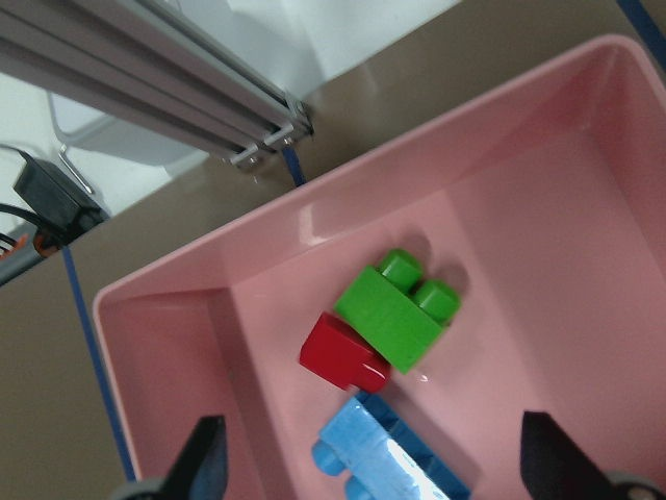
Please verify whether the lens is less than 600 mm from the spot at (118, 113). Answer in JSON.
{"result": true}
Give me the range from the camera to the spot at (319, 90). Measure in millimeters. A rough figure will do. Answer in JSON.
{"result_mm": 365}
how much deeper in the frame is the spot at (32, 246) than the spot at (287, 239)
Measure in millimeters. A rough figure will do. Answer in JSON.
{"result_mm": 209}
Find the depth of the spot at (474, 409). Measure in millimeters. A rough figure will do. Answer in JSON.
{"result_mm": 312}
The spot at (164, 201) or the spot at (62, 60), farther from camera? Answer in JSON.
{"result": "spot at (164, 201)"}
